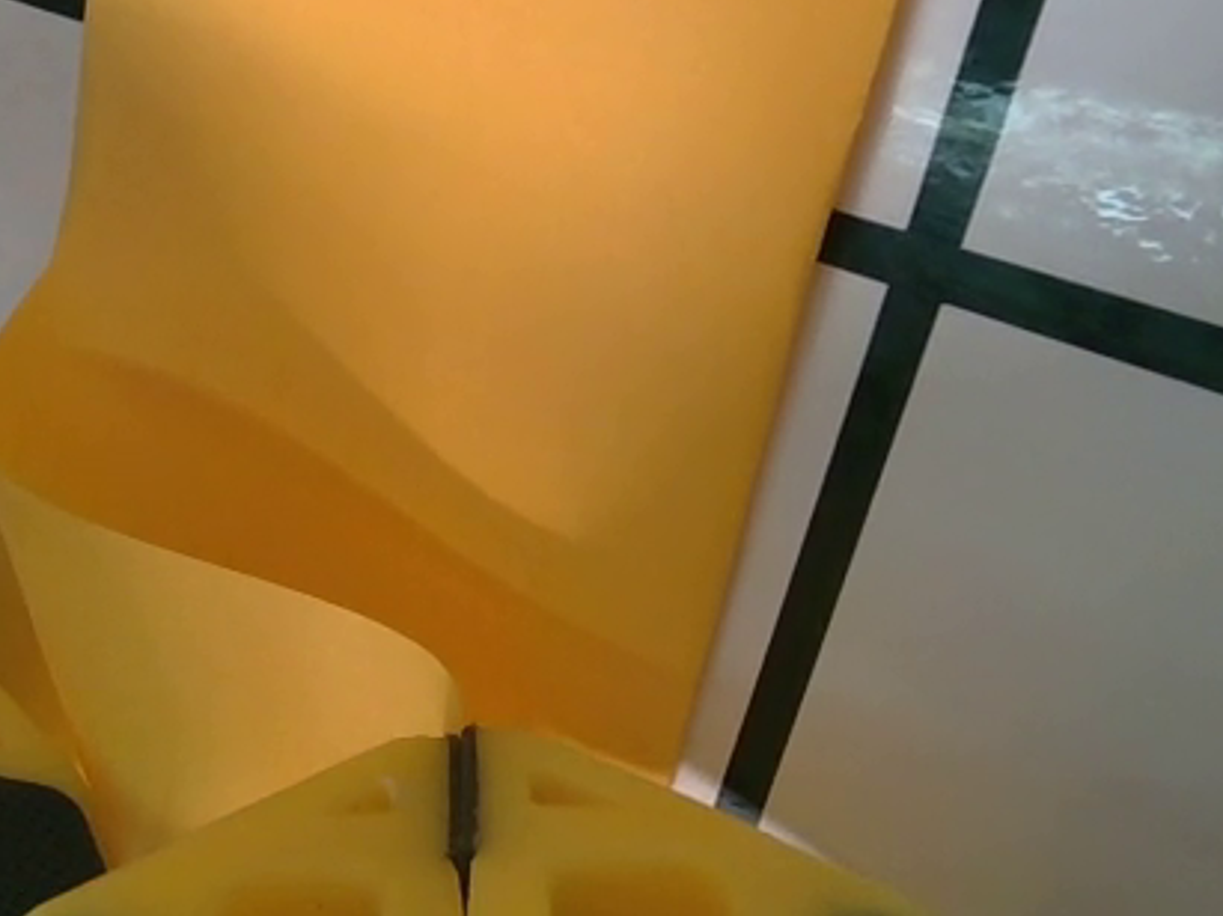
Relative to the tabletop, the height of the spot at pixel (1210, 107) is 0.000 m.
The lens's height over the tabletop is 0.086 m.
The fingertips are 0.019 m off the tabletop.
